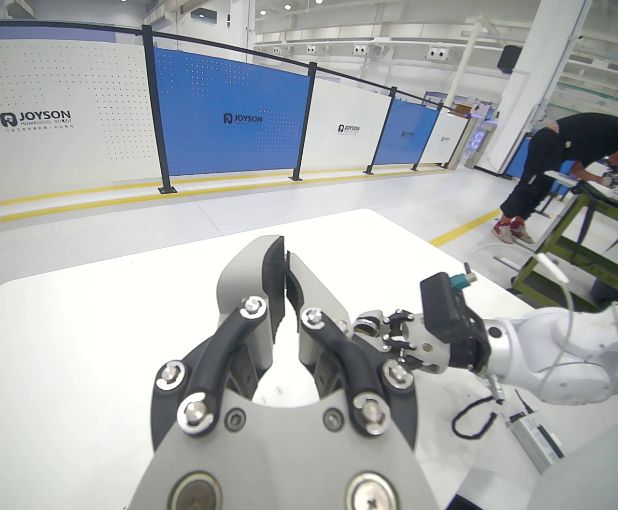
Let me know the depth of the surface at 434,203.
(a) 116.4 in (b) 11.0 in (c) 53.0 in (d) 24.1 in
a
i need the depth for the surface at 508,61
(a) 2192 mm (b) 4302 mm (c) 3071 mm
b
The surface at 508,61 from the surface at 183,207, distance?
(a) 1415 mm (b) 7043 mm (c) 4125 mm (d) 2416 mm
b
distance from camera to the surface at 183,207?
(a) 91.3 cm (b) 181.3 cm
b
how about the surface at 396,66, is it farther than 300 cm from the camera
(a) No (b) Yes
b
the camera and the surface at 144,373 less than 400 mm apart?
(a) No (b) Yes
b
